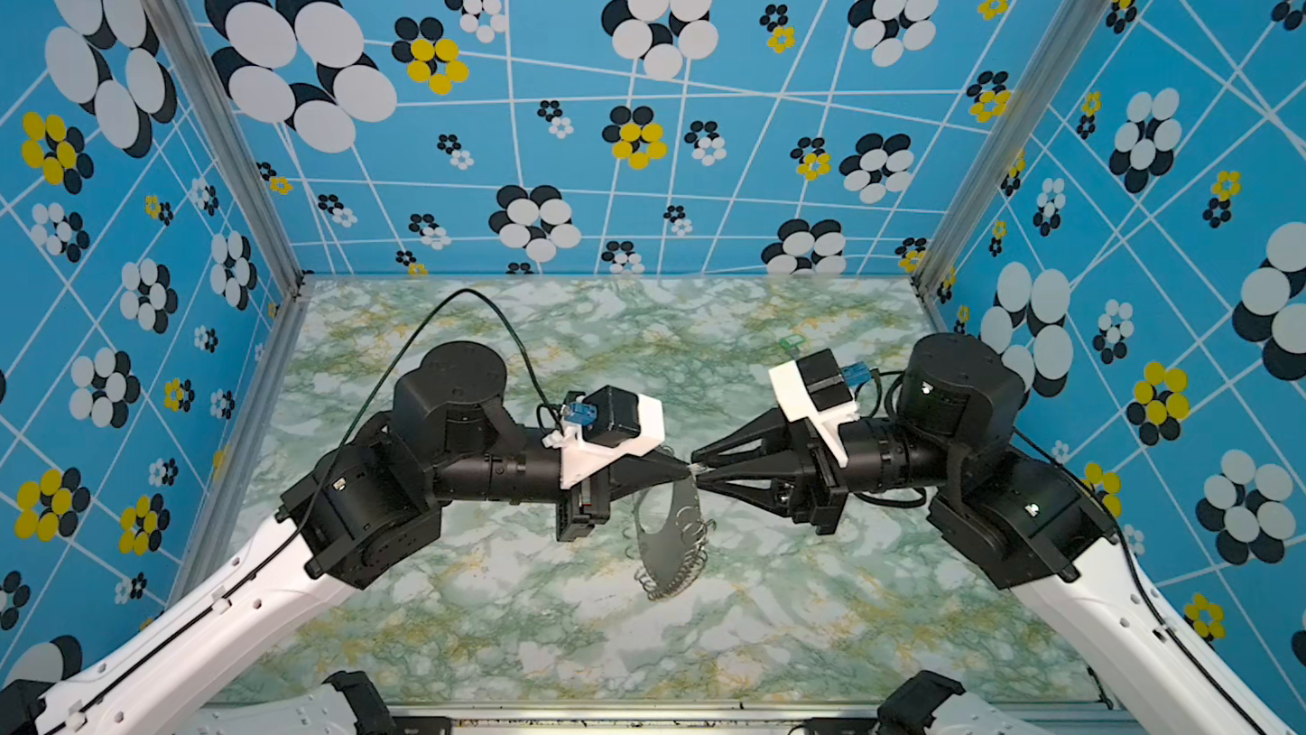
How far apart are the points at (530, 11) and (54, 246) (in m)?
0.64
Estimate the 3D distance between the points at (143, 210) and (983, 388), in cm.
94.7
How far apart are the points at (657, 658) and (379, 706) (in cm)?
33.6
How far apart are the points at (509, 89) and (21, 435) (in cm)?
73.2
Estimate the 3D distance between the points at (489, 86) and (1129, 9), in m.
0.82
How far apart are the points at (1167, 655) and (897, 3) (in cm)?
79.8
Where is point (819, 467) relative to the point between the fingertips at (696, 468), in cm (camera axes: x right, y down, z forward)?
8.4, -0.9, -4.1
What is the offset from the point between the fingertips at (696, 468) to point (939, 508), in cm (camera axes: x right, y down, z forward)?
16.4, 1.8, -5.6
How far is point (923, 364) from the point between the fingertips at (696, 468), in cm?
18.3
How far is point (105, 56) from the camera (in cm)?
77.6
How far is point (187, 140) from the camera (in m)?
0.94
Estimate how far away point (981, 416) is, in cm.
44.4
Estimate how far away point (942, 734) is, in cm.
61.6
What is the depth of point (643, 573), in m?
0.66
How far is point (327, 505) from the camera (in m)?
0.43
